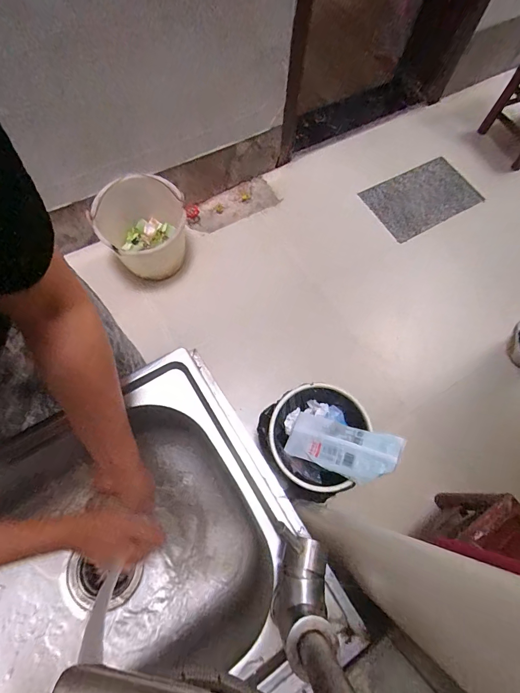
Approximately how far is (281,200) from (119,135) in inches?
24.42

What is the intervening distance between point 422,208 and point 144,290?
1.161m

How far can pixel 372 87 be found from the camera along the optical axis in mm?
1245

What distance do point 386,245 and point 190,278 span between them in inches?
31.26

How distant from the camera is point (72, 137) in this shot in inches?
42.01

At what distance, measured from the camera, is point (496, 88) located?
138.7cm

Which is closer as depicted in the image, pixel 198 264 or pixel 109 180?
pixel 109 180

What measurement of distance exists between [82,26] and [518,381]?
1662mm

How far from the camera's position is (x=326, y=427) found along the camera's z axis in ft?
2.950

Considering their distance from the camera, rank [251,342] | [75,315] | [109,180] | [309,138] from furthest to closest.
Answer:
[309,138] → [251,342] → [109,180] → [75,315]

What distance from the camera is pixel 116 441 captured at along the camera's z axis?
0.394 m

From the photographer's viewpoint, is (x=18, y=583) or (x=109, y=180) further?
(x=109, y=180)

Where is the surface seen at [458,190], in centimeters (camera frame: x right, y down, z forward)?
(81.4, -64.3, 143.2)

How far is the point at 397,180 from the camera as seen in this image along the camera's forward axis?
1489 mm

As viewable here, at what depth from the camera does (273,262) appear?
140.0 cm

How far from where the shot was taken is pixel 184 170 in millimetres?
1293

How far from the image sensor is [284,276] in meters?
1.403

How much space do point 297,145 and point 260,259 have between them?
58.4cm

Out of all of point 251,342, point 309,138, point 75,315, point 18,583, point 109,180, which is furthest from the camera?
point 309,138

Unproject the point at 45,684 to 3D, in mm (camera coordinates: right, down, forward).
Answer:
(-292, 459, 473)

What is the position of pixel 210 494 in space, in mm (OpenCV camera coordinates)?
(-81, 243, 569)

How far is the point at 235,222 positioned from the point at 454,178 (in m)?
0.938

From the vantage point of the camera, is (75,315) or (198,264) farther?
(198,264)
